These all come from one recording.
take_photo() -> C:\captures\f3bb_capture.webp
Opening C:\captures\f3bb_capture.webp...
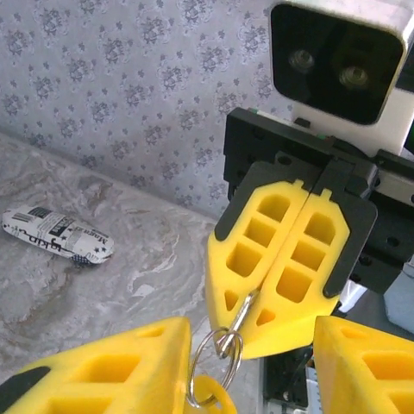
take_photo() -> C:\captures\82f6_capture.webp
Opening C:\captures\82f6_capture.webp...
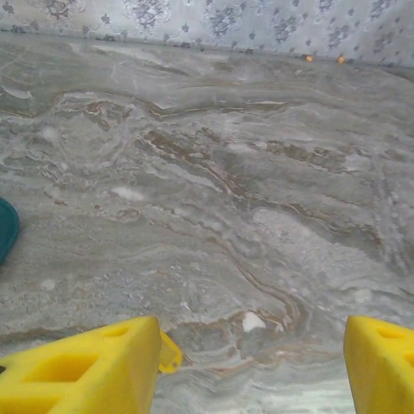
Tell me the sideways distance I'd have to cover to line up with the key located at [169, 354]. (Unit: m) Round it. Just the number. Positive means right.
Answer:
-0.06
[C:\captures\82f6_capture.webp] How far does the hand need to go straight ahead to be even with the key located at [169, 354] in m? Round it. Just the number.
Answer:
0.12
